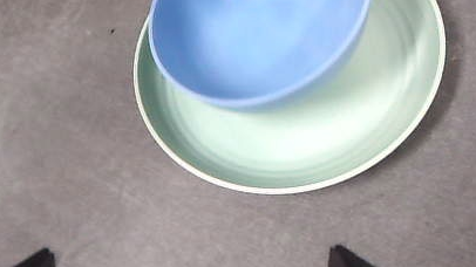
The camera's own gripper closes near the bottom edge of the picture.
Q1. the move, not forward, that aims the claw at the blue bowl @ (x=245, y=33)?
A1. The alignment correction needed for the blue bowl @ (x=245, y=33) in the gripper's frame is 3.8 cm right and 0.7 cm up.

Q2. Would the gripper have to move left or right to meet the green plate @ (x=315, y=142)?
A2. To grasp the green plate @ (x=315, y=142), the jaws have to slide right.

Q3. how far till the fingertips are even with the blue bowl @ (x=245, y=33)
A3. The gripper's remaining advance to be level with the blue bowl @ (x=245, y=33) is 26.5 cm.

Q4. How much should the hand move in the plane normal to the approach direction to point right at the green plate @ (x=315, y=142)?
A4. The in-plane displacement from the gripper axis to the green plate @ (x=315, y=142) amounts to 7.9 cm right and 5.3 cm down.

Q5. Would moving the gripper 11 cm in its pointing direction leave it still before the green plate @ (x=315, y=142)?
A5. Yes

